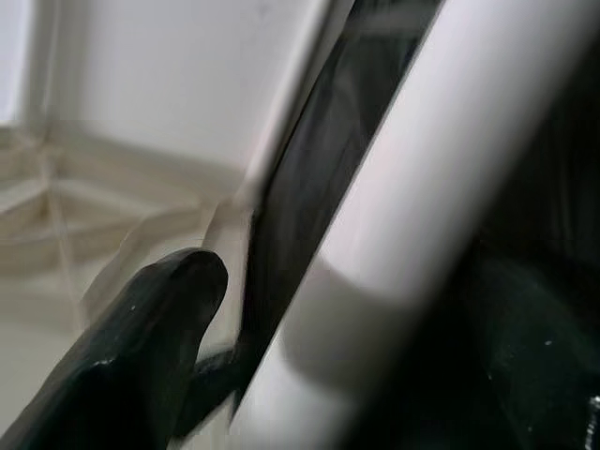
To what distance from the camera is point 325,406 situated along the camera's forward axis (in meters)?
0.09

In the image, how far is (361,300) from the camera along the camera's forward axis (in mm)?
83

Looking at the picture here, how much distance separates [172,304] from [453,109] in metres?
0.07

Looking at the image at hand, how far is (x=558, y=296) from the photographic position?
0.221 feet

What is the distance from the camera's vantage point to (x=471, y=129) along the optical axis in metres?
0.08

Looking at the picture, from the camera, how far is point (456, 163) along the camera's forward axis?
7.7cm

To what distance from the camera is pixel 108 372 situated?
0.06 meters

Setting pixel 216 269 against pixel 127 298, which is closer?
pixel 127 298

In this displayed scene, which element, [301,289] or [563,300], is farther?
[301,289]

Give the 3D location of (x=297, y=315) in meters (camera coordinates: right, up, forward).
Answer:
(0.000, -0.023, 0.093)

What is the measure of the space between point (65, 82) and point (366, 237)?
502 mm

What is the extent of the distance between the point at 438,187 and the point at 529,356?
0.115ft

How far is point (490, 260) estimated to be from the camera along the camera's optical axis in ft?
0.26

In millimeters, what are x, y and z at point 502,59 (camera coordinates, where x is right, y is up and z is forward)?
(40, 32, 74)

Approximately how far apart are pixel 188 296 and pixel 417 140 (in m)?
0.06

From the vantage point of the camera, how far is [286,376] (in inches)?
3.65

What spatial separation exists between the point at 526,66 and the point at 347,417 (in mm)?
86

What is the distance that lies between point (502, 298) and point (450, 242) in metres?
0.01

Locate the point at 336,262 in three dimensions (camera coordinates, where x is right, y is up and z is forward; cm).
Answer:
(0.8, -1.0, 8.7)

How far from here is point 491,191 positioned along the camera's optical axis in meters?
0.08
